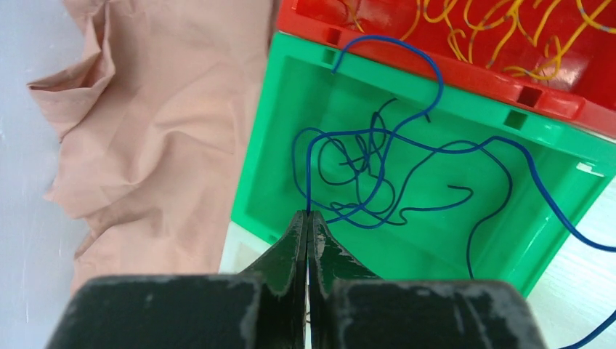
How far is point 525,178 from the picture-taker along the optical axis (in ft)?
0.629

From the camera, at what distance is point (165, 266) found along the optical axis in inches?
13.14

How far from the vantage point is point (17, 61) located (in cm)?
27.1

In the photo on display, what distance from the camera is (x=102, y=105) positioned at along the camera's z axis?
11.89 inches

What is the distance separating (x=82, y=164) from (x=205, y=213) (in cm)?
13.0

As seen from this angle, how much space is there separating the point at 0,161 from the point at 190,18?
0.759 feet

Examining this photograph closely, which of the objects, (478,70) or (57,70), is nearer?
(478,70)

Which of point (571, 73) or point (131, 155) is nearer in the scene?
point (571, 73)

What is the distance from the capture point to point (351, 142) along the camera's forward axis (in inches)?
9.39

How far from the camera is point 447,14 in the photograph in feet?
0.615

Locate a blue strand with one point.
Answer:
(308, 167)

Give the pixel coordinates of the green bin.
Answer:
(255,175)

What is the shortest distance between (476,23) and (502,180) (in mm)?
97

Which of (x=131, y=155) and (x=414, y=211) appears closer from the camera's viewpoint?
(x=414, y=211)

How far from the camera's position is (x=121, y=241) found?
35.5cm

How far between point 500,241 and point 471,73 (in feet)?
0.372

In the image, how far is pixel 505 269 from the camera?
17.1 cm

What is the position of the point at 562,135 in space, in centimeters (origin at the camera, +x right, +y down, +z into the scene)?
(9.9, -1.6, 12.3)

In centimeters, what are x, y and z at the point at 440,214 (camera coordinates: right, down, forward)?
(9.0, 2.7, 22.1)
